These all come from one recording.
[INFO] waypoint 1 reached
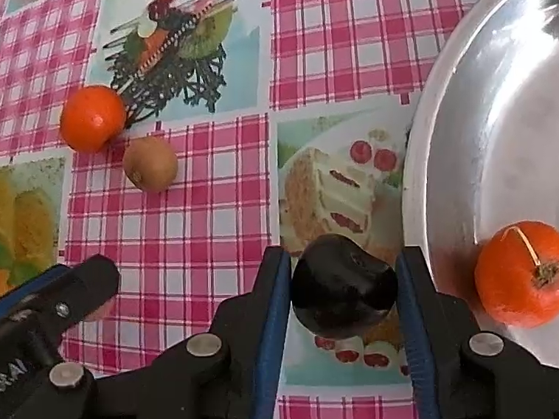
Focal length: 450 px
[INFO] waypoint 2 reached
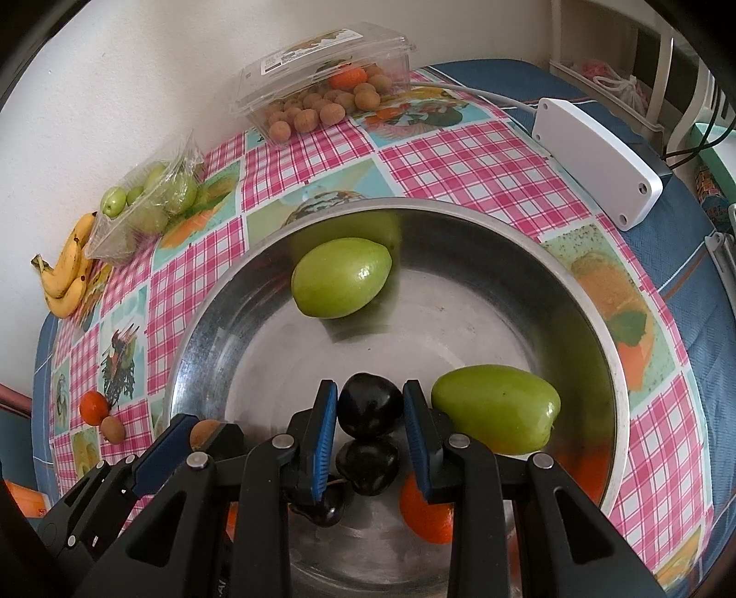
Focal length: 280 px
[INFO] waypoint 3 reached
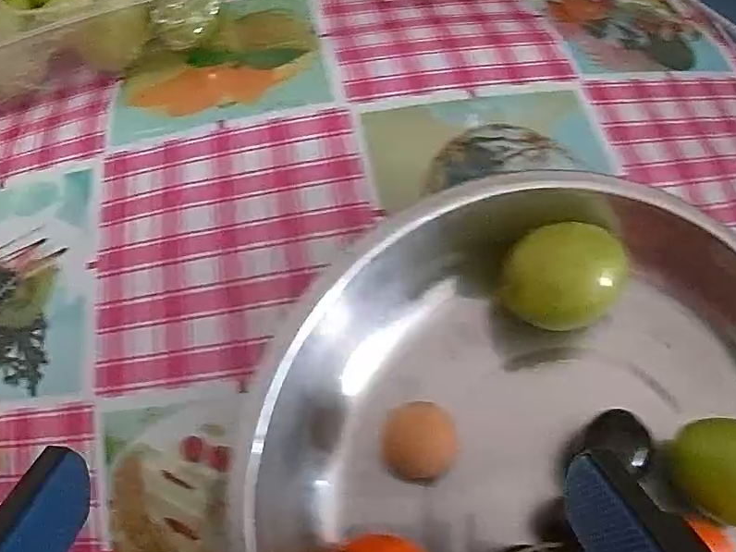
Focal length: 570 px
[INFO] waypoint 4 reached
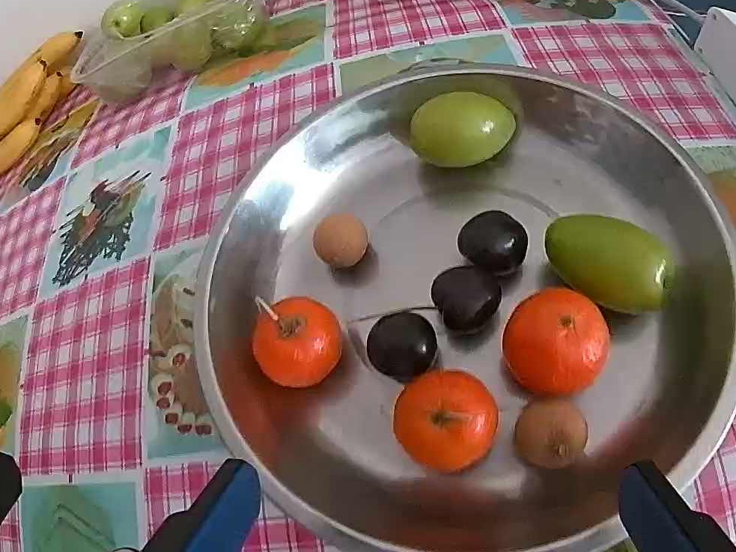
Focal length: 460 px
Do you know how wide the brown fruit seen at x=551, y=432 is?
roughly 1.1 inches
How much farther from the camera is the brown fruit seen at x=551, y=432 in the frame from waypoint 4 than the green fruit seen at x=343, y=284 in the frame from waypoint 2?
0.9 inches
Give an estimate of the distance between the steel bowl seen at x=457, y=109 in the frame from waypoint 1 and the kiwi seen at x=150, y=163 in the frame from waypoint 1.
roughly 5.1 inches
